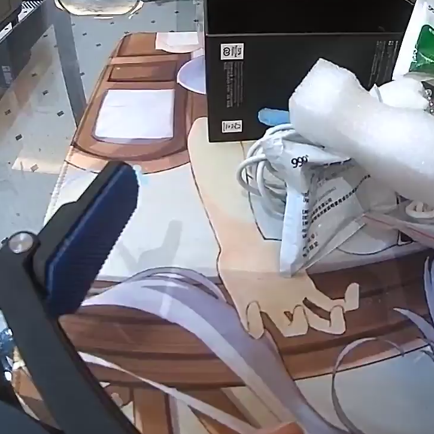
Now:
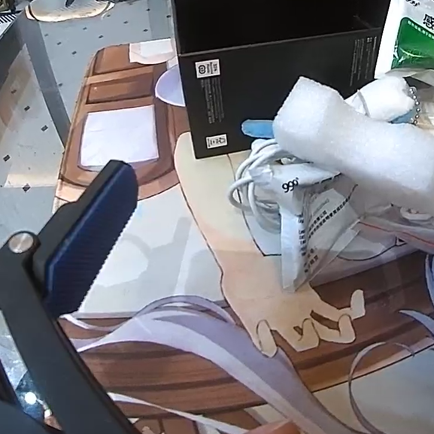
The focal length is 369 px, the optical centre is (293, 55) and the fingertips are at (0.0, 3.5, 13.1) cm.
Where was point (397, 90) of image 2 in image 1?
[413, 90]
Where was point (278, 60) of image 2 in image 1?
[300, 52]
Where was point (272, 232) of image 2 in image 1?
[275, 217]
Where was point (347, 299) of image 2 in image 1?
[342, 291]
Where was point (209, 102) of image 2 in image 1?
[229, 85]
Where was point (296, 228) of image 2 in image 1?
[299, 207]
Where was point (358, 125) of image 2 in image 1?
[372, 109]
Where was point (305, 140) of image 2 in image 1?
[319, 118]
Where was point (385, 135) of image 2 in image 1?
[398, 120]
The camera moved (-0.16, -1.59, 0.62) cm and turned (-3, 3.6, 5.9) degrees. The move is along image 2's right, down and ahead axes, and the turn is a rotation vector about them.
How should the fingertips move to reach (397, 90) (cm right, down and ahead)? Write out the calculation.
In image 1: (413, 90)
Lens distortion: small
Corrected for the turn = (413, 90) rotated by (3, -3.6, -5.9) degrees = (389, 59)
Shift in y = 59 - 90 = -31 px
Pixels from centre = 59 - 55 = 4 px
Depth = (focal length * move down - pixels from centre * move ahead) / shift = (369 * (-1.59) - 4 * 0.62) / (-31) = (-586.71 - 2.48) / (-31) = -589.19 / (-31) = 19.0 cm
Right of the camera = (x - centre x) * depth / focal length = (397 - 293) * 19.0 / 369 = 5.4 cm
Down from the camera = (y - centre y) * depth / focal length = (90 - 55) * 19.0 / 369 = 1.8 cm
Offset = (right, down, depth) - fingertips = (5.4, 1.8, 19.0) - (0.0, 3.5, 13.1) = (5.4, -1.7, 5.9) cm
Between the fingers? no
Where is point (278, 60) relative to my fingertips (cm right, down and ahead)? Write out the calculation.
In image 1: (300, 52)
Lens distortion: small
Corrected for the turn = (300, 52) rotated by (3, -3.6, -5.9) degrees = (275, 33)
Shift in y = 33 - 60 = -27 px
Pixels from centre = 33 - 55 = -22 px
Depth = (focal length * move down - pixels from centre * move ahead) / shift = (369 * (-1.59) - (-22) * 0.62) / (-27) = (-586.71 - (-13.64)) / (-27) = -573.07 / (-27) = 21.2 cm
Right of the camera = (x - centre x) * depth / focal length = (278 - 293) * 21.2 / 369 = -0.9 cm
Down from the camera = (y - centre y) * depth / focal length = (60 - 55) * 21.2 / 369 = 0.3 cm
Offset = (right, down, depth) - fingertips = (-0.9, 0.3, 21.2) - (0.0, 3.5, 13.1) = (-0.9, -3.2, 8.1) cm
Between the fingers? no
